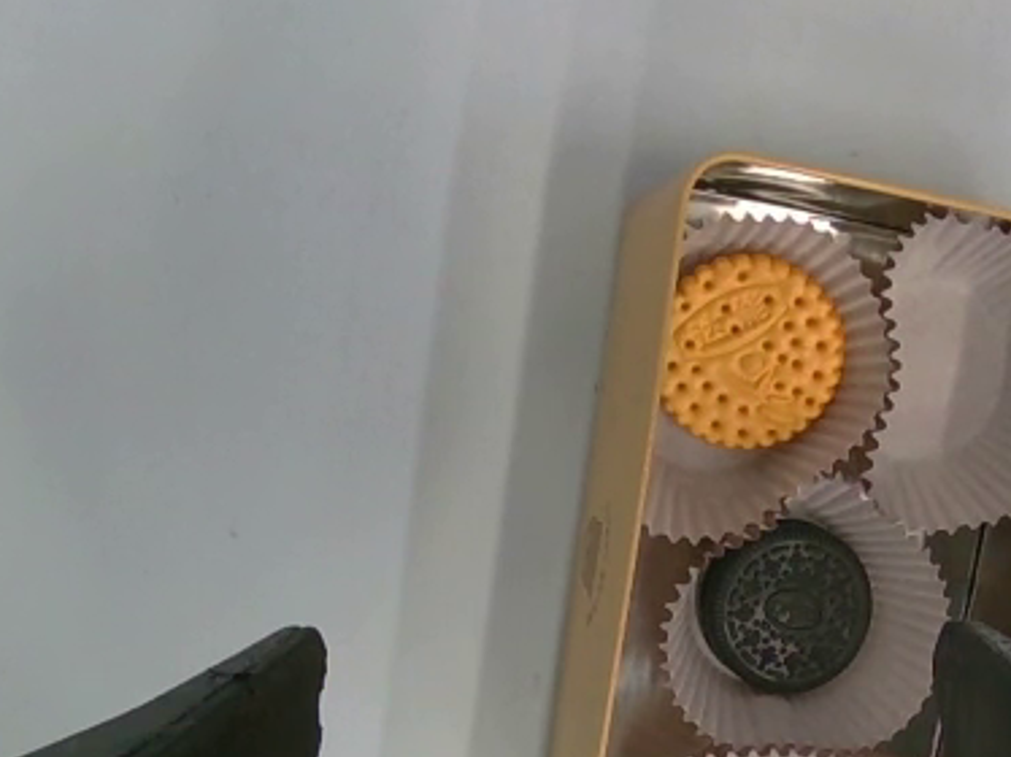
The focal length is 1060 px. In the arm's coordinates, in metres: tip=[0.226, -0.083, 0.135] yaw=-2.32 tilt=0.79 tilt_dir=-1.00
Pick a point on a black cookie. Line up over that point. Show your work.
Black cookie: at (782, 601)
Spot straight below the gripper: (514, 531)
Error right in the picture ≈ 0.066 m
Error up in the picture ≈ -0.018 m
Picture right, in the arm's axes = (cos(yaw), sin(yaw)) = (cos(-2.32), sin(-2.32)) = (-0.681, -0.732)
Picture up, in the arm's axes = (-sin(yaw), cos(yaw)) = (0.732, -0.681)
Move = error right × picture right + error up × picture up = 0.066 × (-0.681, -0.732) + (-0.018) × (0.732, -0.681) = (-0.058, -0.036) m
New position = tip + move = (0.226, -0.083) + (-0.058, -0.036) = (0.168, -0.119) m
Length of the move = √((-0.058)² + (-0.036)²) = 0.068 m
Lined up already (within 0.02 m)? 0.068 ≥ 0.02, so no
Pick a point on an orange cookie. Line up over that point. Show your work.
Orange cookie: at (758, 339)
Spot straight below the gripper: (514, 531)
Error right in the picture ≈ 0.058 m
Error up in the picture ≈ 0.048 m
Picture right, in the arm's axes = (cos(yaw), sin(yaw)) = (cos(-2.32), sin(-2.32)) = (-0.681, -0.732)
Picture up, in the arm's axes = (-sin(yaw), cos(yaw)) = (0.732, -0.681)
Move = error right × picture right + error up × picture up = 0.058 × (-0.681, -0.732) + 0.048 × (0.732, -0.681) = (-0.004, -0.075) m
New position = tip + move = (0.226, -0.083) + (-0.004, -0.075) = (0.222, -0.158) m
Length of the move = √((-0.004)² + (-0.075)²) = 0.075 m
Lined up already (within 0.02 m)? 0.075 ≥ 0.02, so no
